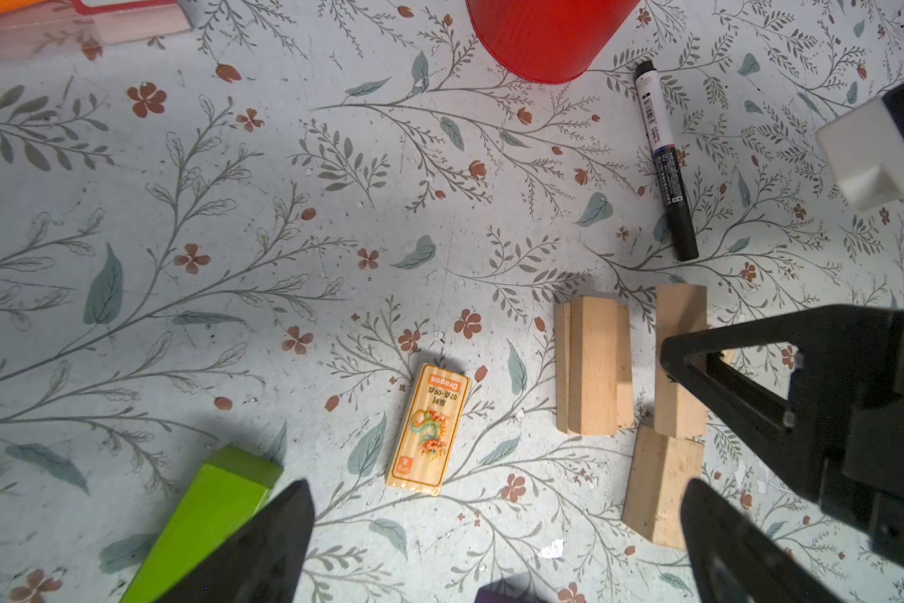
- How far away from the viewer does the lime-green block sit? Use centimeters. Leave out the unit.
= 15.4
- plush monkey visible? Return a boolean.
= false
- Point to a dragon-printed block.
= (427, 431)
